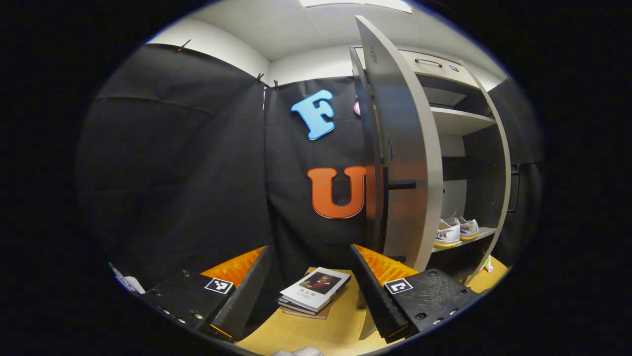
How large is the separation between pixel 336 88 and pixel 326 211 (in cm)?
95.3

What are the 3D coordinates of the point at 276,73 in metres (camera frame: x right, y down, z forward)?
(-0.342, -1.073, 1.070)

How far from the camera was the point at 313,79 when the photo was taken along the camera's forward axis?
0.956m

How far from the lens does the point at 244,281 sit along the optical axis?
0.248 ft

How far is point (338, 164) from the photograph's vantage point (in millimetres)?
956

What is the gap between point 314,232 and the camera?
0.989 metres

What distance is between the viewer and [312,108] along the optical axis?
3.176 feet

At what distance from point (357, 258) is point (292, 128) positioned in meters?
1.017

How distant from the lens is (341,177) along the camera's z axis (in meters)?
0.954

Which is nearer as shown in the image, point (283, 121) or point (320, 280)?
point (320, 280)

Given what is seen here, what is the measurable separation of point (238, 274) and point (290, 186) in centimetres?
92.3

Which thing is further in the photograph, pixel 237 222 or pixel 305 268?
pixel 305 268

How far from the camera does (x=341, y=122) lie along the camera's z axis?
3.085 ft

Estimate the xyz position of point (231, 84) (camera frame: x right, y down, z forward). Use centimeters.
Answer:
(-49.8, -64.3, 67.2)

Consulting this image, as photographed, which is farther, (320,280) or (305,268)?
(305,268)

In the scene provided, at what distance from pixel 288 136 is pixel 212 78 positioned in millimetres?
666

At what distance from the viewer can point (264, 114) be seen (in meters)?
1.004

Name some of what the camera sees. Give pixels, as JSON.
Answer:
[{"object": "wooden floor", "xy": [341, 327]}]
